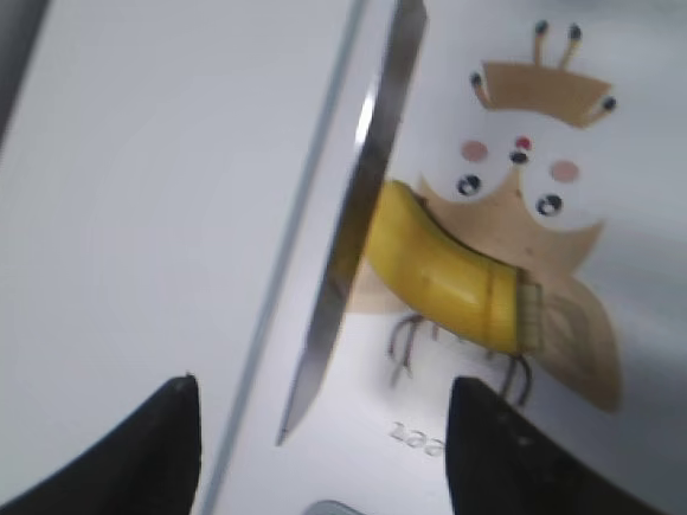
| axial distance tip to the banana at (445,271) | 13.0 cm. |
| claw alignment to the knife blade at (370,201) | 2.4 cm right, then 0.6 cm up. |
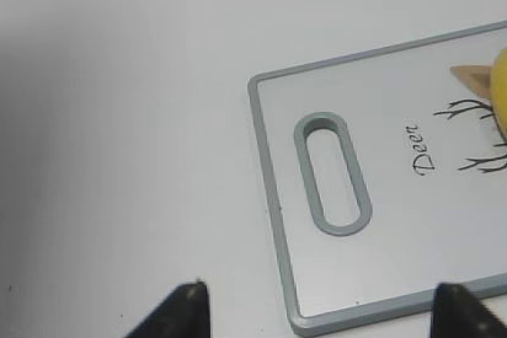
| axial distance tip to the board at (403,262) | 22.0 cm. |
